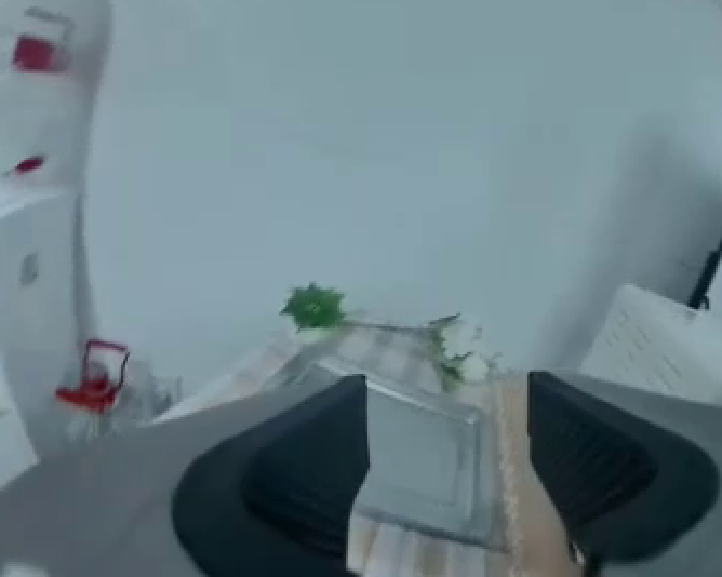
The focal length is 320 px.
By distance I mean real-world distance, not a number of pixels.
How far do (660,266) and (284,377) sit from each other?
1.289 metres

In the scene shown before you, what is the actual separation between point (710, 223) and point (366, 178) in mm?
1449

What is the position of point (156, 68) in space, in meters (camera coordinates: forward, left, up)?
(0.547, 0.445, 0.416)

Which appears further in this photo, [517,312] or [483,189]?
[517,312]

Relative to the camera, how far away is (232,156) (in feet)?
2.102

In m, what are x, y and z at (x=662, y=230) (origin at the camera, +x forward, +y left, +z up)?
(0.835, -1.058, 0.160)

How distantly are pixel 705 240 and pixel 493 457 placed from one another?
140.6 centimetres

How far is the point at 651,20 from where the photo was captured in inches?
19.90

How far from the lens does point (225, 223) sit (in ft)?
2.292

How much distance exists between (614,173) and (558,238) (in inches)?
10.95

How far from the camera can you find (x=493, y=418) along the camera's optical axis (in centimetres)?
48.7

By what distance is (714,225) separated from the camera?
2.861 ft

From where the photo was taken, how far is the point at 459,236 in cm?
75.8

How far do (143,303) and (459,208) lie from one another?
0.787 meters

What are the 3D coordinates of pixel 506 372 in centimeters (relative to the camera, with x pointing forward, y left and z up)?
(60.5, -27.7, -17.6)

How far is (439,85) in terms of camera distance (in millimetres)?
600

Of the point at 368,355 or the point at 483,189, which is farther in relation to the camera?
the point at 483,189

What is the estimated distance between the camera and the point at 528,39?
0.553m

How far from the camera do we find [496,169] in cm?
69.3

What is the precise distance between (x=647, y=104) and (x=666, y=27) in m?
0.298

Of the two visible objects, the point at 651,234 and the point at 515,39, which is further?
the point at 651,234
